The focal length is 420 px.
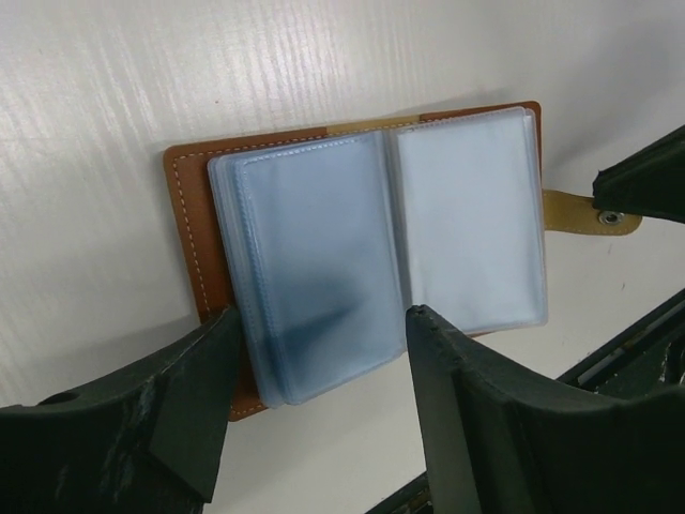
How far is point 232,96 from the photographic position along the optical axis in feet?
0.461

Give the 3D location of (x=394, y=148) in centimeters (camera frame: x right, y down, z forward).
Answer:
(1.9, -4.5, 16.5)

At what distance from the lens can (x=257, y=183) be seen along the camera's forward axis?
0.456 feet

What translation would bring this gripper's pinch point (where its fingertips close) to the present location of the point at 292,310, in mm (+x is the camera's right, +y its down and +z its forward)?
(-13, -1, 5)

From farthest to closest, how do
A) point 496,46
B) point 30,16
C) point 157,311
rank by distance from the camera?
point 496,46 > point 157,311 > point 30,16

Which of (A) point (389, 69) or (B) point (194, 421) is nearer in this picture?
(B) point (194, 421)

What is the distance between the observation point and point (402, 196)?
16.9 centimetres

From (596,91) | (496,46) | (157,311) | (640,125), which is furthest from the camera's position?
(640,125)

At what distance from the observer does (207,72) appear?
13.5cm

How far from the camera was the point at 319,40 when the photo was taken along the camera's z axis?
0.151m

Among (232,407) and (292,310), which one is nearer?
(232,407)

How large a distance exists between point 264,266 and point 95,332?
58 millimetres

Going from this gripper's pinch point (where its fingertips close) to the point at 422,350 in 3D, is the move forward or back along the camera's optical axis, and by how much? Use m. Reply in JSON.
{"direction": "back", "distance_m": 0.034}

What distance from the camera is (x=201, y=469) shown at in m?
0.097

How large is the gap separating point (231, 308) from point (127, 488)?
72 mm

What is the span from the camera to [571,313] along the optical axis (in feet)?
0.859

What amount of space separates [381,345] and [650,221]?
233 mm

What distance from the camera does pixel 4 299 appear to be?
121 millimetres

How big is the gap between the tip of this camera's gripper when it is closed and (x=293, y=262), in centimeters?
2.2

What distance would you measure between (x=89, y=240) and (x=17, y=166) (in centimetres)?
2.7

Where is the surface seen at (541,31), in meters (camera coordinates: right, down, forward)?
(0.095, -0.112, 0.202)

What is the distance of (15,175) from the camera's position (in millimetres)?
117

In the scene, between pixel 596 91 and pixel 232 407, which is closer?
pixel 232 407

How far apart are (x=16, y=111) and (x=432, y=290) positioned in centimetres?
15.5

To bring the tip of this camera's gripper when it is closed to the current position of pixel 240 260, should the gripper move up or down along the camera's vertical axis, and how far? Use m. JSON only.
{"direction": "up", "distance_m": 0.019}

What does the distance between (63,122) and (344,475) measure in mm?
181

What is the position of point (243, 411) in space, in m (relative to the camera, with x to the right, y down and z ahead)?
(-0.039, 0.057, 0.159)
